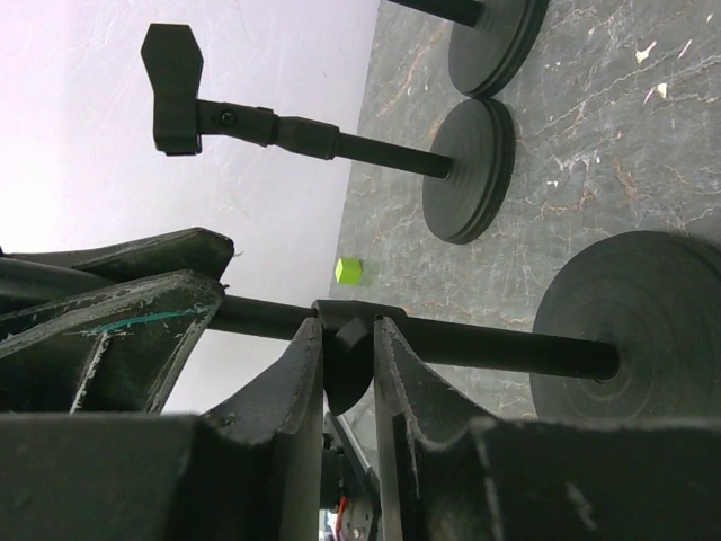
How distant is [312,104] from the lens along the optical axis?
0.74 meters

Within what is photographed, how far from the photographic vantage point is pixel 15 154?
0.65 metres

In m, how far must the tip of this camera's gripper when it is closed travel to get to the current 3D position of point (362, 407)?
0.41

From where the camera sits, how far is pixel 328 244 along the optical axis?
31.15 inches

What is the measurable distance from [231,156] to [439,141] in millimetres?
427

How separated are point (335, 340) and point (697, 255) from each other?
14.0 cm

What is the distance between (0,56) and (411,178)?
1.856ft

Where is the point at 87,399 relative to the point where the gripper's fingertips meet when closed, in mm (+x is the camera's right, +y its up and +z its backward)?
(-83, -23, -2)

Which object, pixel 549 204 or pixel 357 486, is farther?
pixel 357 486

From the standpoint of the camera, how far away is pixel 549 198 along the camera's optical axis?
0.930ft

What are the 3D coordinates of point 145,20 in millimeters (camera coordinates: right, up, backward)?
(-295, 342, -661)

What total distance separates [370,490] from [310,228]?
42.7 centimetres

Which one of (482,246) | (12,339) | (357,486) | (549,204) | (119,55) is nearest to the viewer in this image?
(12,339)

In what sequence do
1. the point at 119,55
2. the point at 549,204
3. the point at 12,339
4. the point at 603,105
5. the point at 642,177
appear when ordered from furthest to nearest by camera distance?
the point at 119,55
the point at 549,204
the point at 603,105
the point at 642,177
the point at 12,339

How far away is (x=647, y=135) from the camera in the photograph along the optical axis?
224 millimetres

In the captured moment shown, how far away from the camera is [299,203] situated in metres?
0.77

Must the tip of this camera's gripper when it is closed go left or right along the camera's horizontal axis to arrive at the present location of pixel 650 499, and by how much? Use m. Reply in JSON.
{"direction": "right", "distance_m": 0.022}

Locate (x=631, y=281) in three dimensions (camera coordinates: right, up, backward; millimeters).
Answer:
(112, -4, -201)

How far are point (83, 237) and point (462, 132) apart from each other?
0.58 m

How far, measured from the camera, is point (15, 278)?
0.446 ft

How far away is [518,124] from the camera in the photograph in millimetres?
322

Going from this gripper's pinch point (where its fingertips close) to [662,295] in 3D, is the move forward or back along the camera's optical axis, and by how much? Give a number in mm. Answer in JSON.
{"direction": "forward", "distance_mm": 38}

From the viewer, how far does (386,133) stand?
569mm

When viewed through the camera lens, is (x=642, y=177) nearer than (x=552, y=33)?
Yes

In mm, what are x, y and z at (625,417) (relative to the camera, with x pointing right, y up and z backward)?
(107, -59, -196)

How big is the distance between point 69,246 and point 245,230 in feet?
0.81

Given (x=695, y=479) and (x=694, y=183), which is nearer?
(x=695, y=479)
